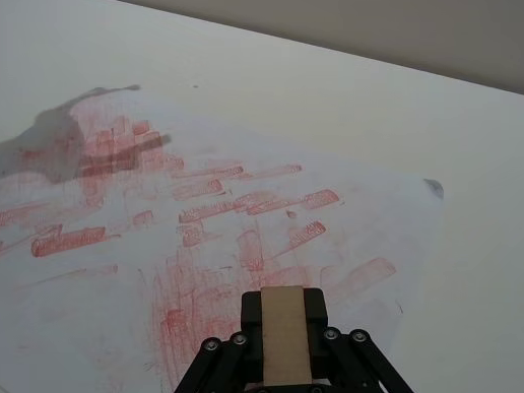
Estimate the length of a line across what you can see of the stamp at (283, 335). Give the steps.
Actual span: about 1.6 cm
Edge pixels: (262, 336), (307, 334)
Apparent span = sqrt((307 - 262)^2 + (336 - 334)^2) = 45 px
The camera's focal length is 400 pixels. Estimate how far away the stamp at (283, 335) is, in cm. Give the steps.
Depth = focal length * actual span / apparent span = 400 * 1.6 / 45 = 14.2 cm
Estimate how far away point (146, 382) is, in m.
0.17
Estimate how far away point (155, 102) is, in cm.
31.5
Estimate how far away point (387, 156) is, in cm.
26.5
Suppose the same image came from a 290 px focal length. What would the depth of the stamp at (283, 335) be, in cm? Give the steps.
Depth = focal length * actual span / apparent span = 290 * 1.6 / 45 = 10.3 cm
